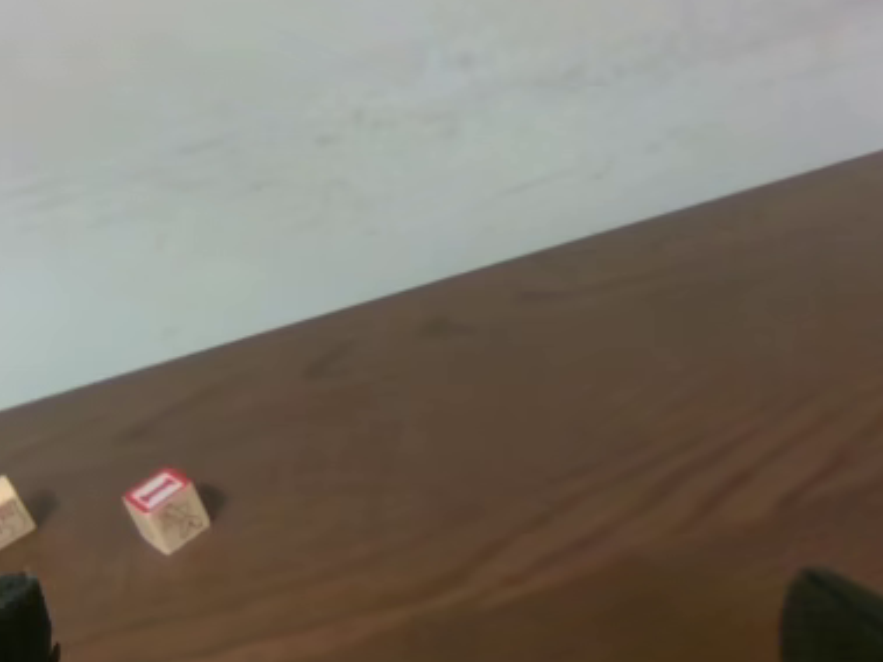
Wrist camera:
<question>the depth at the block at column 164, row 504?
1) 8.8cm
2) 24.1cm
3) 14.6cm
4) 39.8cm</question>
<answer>4</answer>
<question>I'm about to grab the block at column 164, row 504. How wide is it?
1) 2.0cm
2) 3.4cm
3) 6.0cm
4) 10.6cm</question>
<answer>2</answer>
